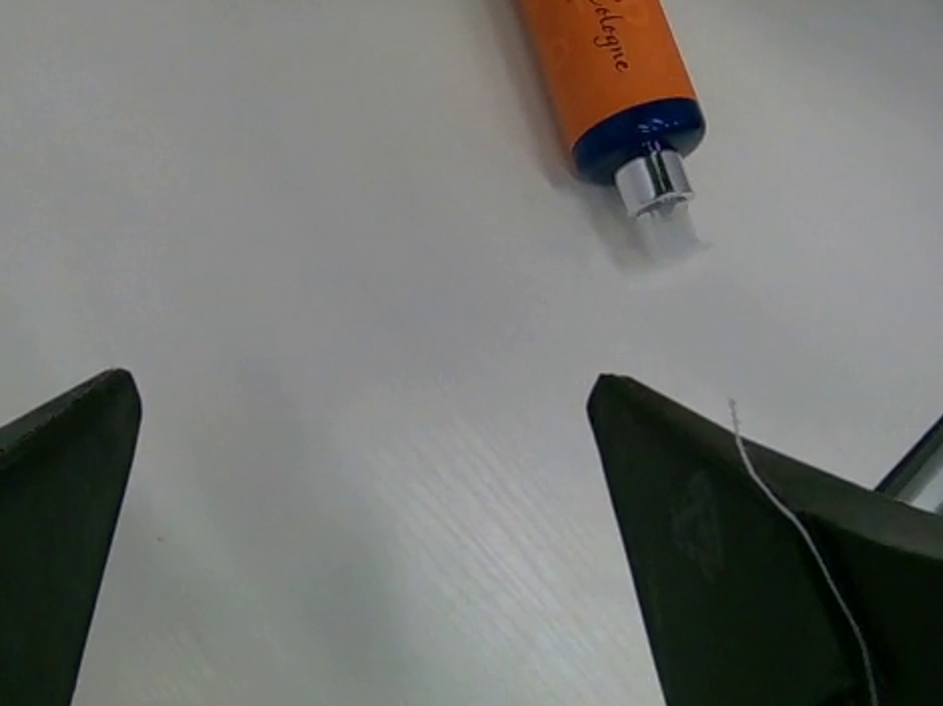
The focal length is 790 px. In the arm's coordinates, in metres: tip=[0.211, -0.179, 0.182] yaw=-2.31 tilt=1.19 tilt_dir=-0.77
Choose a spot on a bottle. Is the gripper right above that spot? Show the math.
Bottle: pixel (629, 113)
Spot straight below the gripper: (340, 480)
Gap right in the picture ≈ 0.110 m
Gap up in the picture ≈ 0.142 m
Picture right, in the arm's axes = (cos(yaw), sin(yaw)) = (cos(-2.31), sin(-2.31)) = (-0.674, -0.739)
Picture up, in the arm's axes = (-sin(yaw), cos(yaw)) = (0.739, -0.674)
Move = gap right × picture right + gap up × picture up = 0.110 × (-0.674, -0.739) + 0.142 × (0.739, -0.674) = (0.031, -0.177) m
New position = tip + move = (0.211, -0.179) + (0.031, -0.177) = (0.242, -0.356) m
Length of the move = √(0.031² + (-0.177)²) = 0.180 m
Lined up (within 0.02 m)? 0.180 ≥ 0.02, so no
